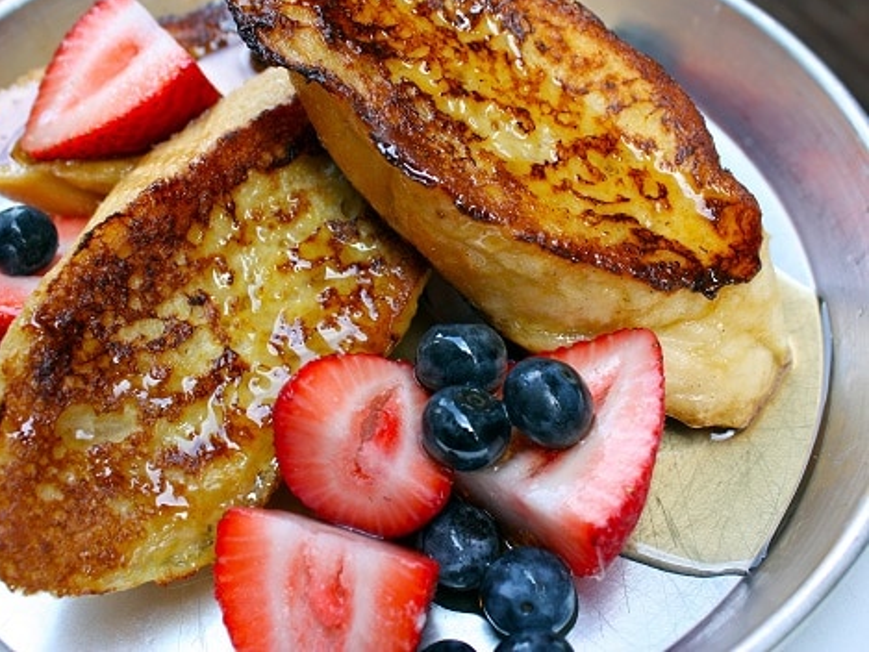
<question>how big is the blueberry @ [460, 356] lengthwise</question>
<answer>0.014 m</answer>
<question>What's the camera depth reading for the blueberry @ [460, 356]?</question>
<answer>0.275 m</answer>
